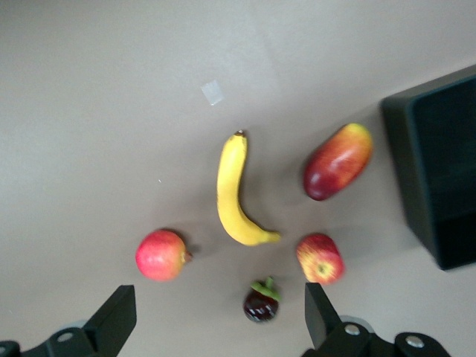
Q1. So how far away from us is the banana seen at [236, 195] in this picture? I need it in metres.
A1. 0.439 metres

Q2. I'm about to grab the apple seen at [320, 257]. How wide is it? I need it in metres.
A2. 0.061 metres

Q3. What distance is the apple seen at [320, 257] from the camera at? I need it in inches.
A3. 16.8 inches

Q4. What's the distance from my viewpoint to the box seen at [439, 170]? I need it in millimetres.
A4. 440 millimetres

